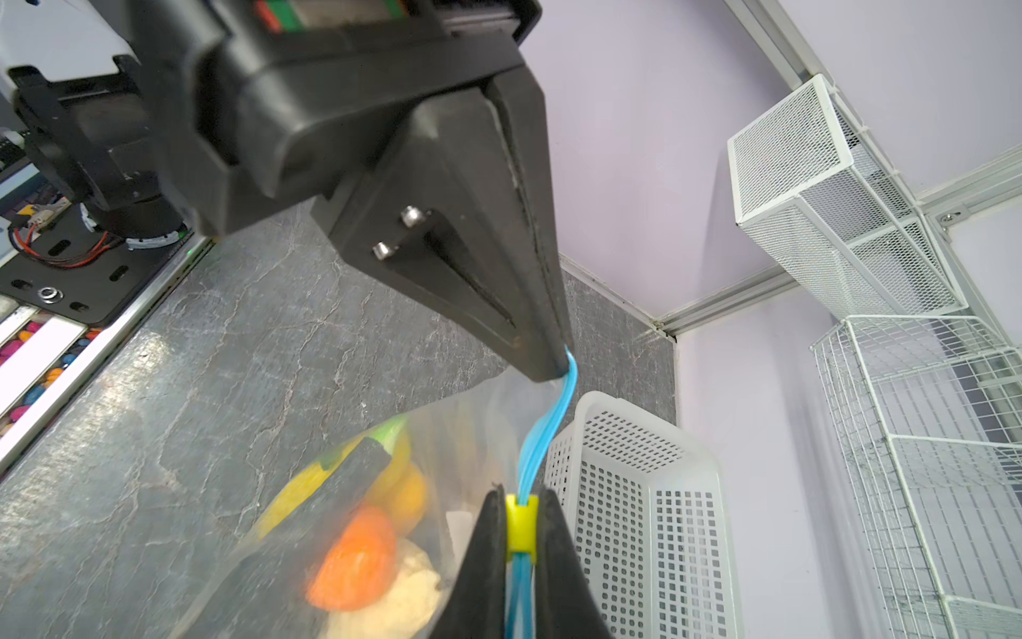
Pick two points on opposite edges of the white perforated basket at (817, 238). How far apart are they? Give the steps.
True size ≈ 27.1 cm
Opposite edges: (758, 118), (899, 314)
Size in the image = √((899 − 758)² + (314 − 118)²) = 241 px
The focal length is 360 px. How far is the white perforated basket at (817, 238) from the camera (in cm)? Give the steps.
Distance = focal length × true size ÷ size in the image = 360 × 27.1 ÷ 241 = 40.5 cm
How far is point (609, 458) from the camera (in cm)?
50.8
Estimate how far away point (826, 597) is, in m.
0.424
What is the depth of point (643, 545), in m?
0.498
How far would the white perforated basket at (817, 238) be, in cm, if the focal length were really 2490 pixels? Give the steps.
Distance = focal length × true size ÷ size in the image = 2490 × 27.1 ÷ 241 = 280.0 cm
